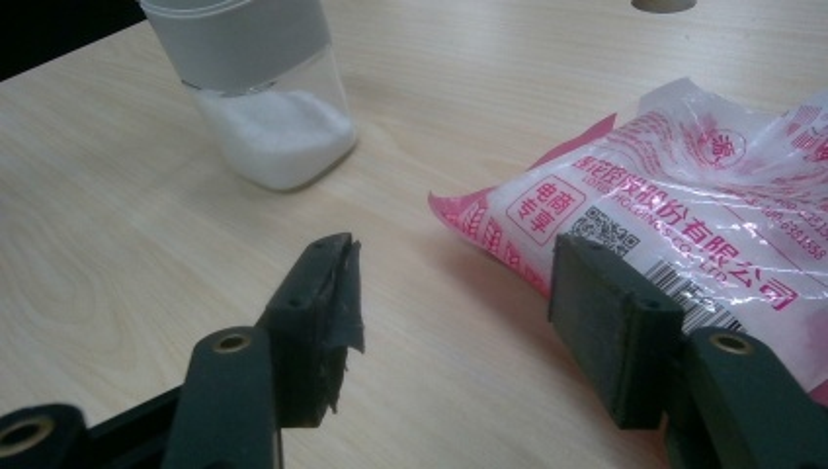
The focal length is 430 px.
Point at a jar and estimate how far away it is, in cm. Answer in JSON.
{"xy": [264, 96], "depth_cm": 21.7}
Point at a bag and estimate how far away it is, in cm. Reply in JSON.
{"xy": [684, 206], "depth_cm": 13.1}
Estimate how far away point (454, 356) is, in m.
0.169
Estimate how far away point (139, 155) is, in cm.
31.4
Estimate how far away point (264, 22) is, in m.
0.192
